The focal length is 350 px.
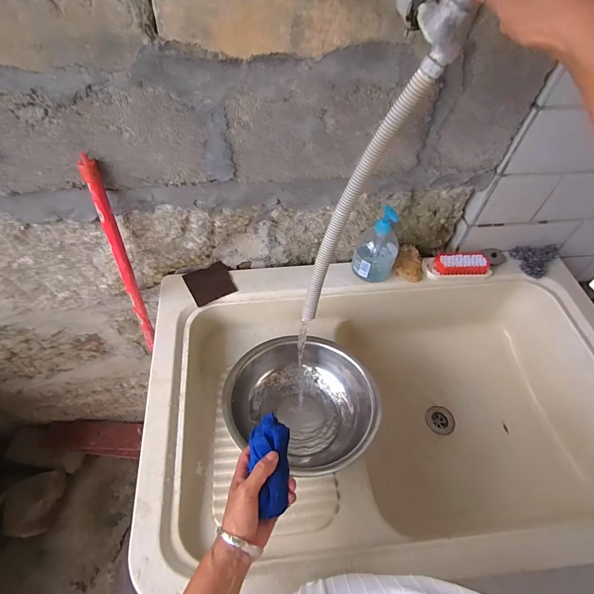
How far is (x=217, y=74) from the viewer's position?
0.474 m

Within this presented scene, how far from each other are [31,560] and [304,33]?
152.0cm

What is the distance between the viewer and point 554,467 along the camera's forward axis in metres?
0.720

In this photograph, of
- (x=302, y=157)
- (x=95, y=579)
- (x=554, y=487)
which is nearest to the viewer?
(x=302, y=157)

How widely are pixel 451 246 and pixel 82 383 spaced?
1.090 meters

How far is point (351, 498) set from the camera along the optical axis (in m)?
0.544

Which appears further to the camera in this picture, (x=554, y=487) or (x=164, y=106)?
(x=554, y=487)

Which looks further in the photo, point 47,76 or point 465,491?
point 465,491

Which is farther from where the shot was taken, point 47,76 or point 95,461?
point 95,461

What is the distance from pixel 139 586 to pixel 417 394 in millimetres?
648

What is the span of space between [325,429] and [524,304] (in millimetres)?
540

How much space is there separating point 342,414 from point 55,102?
64.4 cm

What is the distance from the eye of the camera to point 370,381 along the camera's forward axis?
0.621m

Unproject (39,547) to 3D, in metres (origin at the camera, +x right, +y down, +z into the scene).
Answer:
(-0.809, 0.787, 1.031)

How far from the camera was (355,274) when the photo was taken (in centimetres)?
76.4

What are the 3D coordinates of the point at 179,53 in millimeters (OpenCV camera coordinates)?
(-147, -300, 447)

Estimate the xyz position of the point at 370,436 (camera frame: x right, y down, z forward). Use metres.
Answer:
(0.115, 0.222, 0.554)

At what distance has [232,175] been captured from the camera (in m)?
0.589

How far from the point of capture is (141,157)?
536 mm

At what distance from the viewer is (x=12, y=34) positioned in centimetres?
40.2

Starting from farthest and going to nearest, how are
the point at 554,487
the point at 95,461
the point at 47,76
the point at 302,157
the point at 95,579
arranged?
the point at 95,461
the point at 95,579
the point at 554,487
the point at 302,157
the point at 47,76

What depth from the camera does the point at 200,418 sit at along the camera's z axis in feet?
1.969

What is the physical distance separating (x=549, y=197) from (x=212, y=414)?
783 millimetres
